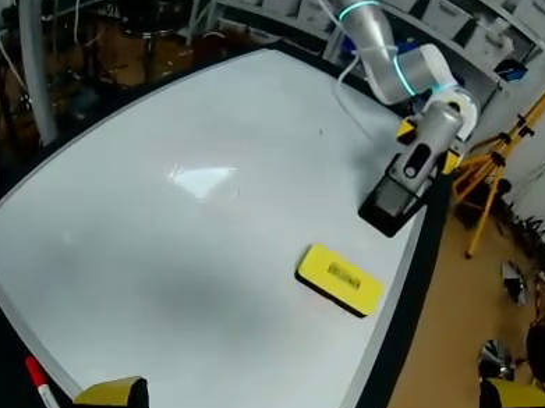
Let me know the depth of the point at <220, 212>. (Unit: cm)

40 cm

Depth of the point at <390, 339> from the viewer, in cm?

33 cm

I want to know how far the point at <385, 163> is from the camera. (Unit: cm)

57 cm

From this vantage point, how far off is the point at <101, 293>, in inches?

11 in

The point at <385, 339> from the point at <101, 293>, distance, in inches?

14 in

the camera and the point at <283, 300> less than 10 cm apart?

no

